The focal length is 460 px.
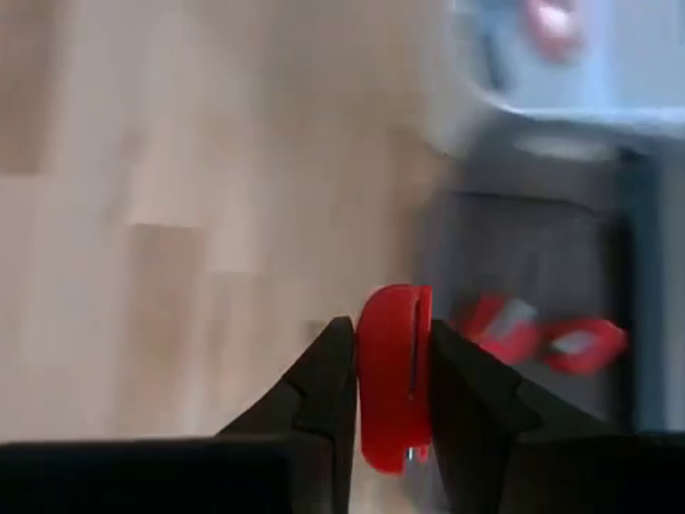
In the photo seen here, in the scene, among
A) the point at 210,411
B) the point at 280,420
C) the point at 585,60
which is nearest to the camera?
the point at 280,420

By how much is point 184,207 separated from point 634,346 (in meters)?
0.25

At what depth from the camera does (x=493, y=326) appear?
0.784 feet

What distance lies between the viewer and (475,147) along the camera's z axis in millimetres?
218

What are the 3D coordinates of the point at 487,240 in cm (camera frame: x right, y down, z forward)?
(8.2, -0.9, 26.1)

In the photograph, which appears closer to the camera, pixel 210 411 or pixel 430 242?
pixel 210 411

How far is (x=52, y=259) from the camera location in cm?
22.8

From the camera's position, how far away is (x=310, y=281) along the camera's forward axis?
0.806 feet

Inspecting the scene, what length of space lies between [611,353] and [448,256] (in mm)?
110

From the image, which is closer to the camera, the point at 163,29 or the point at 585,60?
the point at 163,29

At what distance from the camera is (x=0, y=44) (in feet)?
0.77

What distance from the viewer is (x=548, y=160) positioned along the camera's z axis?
0.780ft

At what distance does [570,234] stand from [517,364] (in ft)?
0.27

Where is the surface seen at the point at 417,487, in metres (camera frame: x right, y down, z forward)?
(0.039, 0.121, 0.241)

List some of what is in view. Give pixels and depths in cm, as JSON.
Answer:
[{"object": "red stapler", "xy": [394, 374], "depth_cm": 9.3}]

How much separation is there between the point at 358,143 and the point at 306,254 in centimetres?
6.9

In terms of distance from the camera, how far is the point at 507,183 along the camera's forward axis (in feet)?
0.87

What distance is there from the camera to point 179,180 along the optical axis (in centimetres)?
24.1
